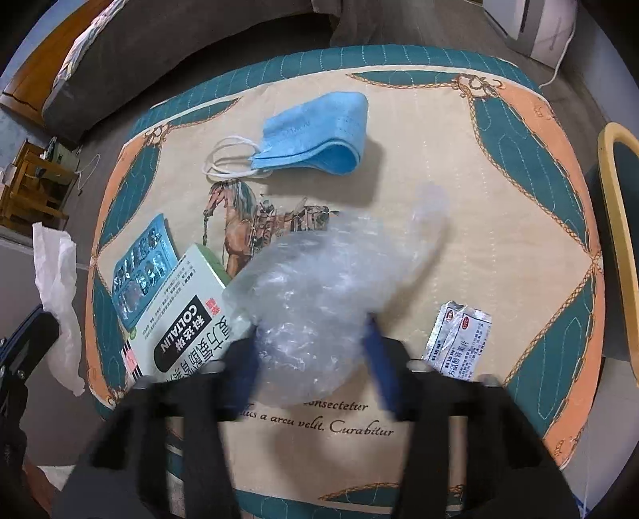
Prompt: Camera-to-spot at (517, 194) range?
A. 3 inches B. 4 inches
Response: B

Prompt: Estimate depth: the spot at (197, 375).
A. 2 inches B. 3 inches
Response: B

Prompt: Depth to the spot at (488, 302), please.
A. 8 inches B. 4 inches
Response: B

